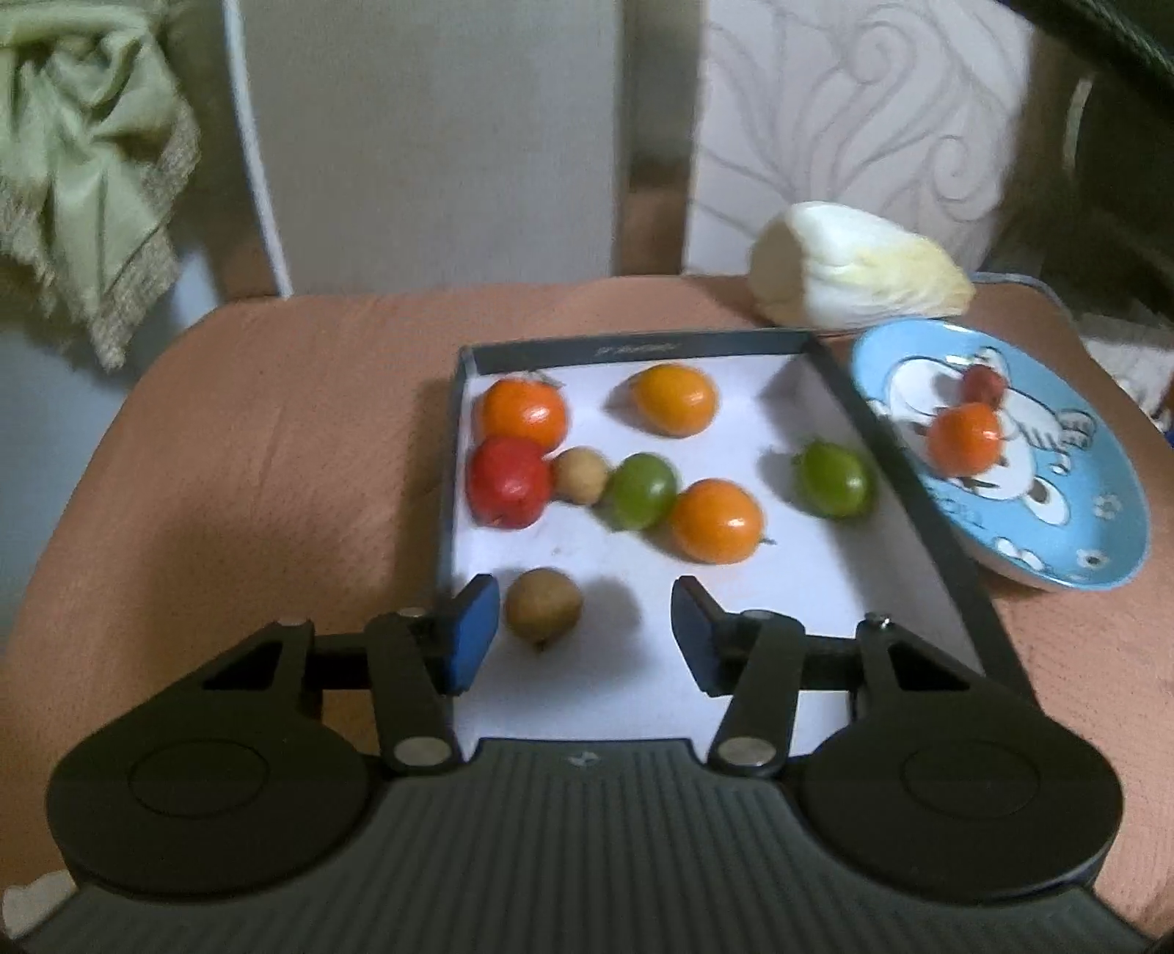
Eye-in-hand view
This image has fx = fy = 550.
(1) Someone told to hand over the left one of the red fruit at 507,478 and the orange fruit at 715,521, as seen in this photo, gives the red fruit at 507,478. Was that wrong?
Solution: no
(2) To pass between the orange fruit at 715,521 and the red fruit at 507,478 without going around either, which side of the red fruit at 507,478 should the fingers skim past, right or left?
Solution: right
